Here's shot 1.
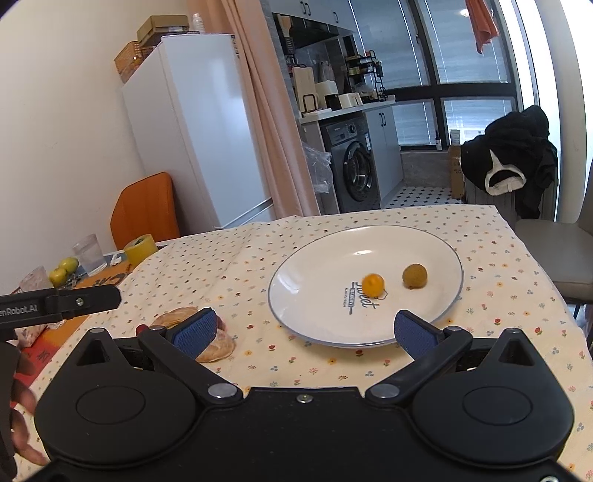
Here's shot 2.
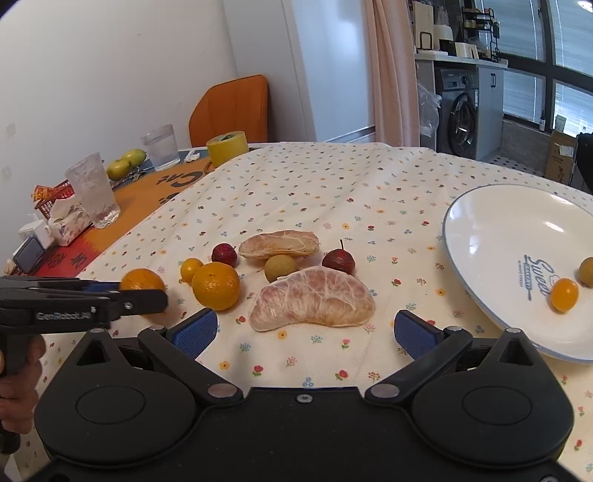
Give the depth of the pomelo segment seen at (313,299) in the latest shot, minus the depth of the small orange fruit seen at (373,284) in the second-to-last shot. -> -94 mm.
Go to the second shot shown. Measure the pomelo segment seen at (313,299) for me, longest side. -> 84 mm.
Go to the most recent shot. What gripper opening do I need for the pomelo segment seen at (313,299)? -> 42 mm.
